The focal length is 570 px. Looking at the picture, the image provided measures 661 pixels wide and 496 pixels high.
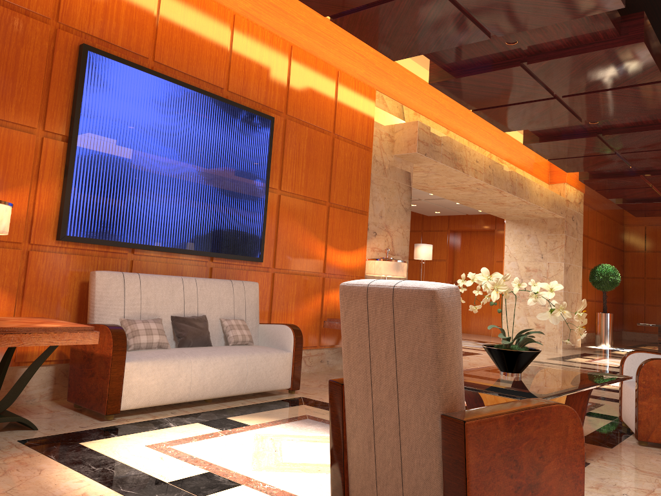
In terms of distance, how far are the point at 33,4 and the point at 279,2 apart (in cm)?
260

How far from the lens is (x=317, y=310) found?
20.6 feet

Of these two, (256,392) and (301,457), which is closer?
(301,457)

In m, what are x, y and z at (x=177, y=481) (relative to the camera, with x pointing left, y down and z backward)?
(0.70, 1.17, -2.61)

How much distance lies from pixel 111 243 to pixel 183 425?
1.52m

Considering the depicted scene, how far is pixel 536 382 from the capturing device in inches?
123

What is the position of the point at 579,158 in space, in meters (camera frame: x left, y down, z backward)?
(-4.03, -1.08, -9.26)

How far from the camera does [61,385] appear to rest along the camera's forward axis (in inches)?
162

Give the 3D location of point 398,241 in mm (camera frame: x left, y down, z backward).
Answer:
(-913, 224, -7666)

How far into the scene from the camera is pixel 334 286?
650 centimetres

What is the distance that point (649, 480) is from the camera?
10.3 ft

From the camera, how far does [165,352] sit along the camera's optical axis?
4049 mm

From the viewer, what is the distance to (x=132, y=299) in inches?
165

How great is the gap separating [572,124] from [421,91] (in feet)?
6.95

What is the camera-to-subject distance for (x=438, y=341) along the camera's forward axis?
1732mm

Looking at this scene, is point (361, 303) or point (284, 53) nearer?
point (361, 303)

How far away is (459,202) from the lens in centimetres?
1100

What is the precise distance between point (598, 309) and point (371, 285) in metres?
15.0

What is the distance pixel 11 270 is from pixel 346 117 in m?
4.05

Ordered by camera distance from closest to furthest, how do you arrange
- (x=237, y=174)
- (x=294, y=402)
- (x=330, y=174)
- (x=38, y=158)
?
(x=38, y=158) → (x=294, y=402) → (x=237, y=174) → (x=330, y=174)

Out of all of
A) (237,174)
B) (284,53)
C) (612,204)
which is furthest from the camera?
(612,204)

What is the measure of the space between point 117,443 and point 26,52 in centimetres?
267
